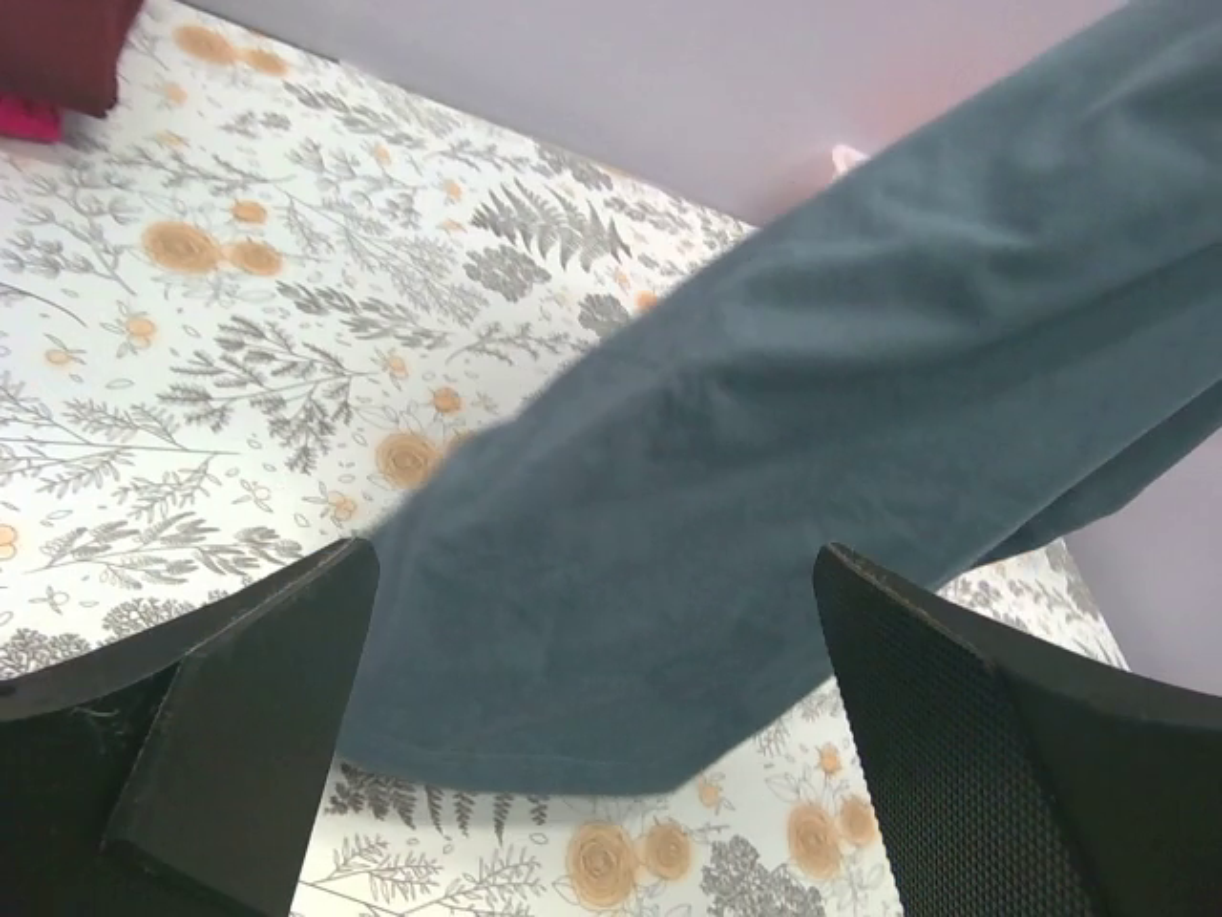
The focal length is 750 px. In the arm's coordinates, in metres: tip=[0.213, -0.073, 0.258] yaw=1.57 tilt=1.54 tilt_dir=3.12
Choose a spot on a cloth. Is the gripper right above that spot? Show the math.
Cloth: at (596, 572)
Spot straight below the gripper: (299, 805)
Offset right in the picture ≈ 0.068 m
Offset up in the picture ≈ 0.070 m
Picture right, in the arm's axes = (cos(yaw), sin(yaw)) = (cos(1.57), sin(1.57)) = (0.001, 1.000)
Picture up, in the arm's axes = (-sin(yaw), cos(yaw)) = (-1.000, 0.001)
Move = offset right × picture right + offset up × picture up = 0.068 × (0.001, 1.000) + 0.070 × (-1.000, 0.001) = (-0.070, 0.068) m
New position = tip + move = (0.213, -0.073) + (-0.070, 0.068) = (0.143, -0.005) m
Distance to move = √((-0.070)² + 0.068²) = 0.098 m
Lined up (within 0.02 m)? 0.098 ≥ 0.02, so no
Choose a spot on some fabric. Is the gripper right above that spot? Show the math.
Fabric: at (62, 46)
Spot straight below the gripper: (299, 805)
Offset right in the picture ≈ -0.219 m
Offset up in the picture ≈ 0.335 m
Picture right, in the arm's axes = (cos(yaw), sin(yaw)) = (cos(1.57), sin(1.57)) = (0.001, 1.000)
Picture up, in the arm's axes = (-sin(yaw), cos(yaw)) = (-1.000, 0.001)
Move = offset right × picture right + offset up × picture up = -0.219 × (0.001, 1.000) + 0.335 × (-1.000, 0.001) = (-0.335, -0.219) m
New position = tip + move = (0.213, -0.073) + (-0.335, -0.219) = (-0.122, -0.292) m
Distance to move = √((-0.335)² + (-0.219)²) = 0.400 m
Lined up (within 0.02 m)? 0.400 ≥ 0.02, so no
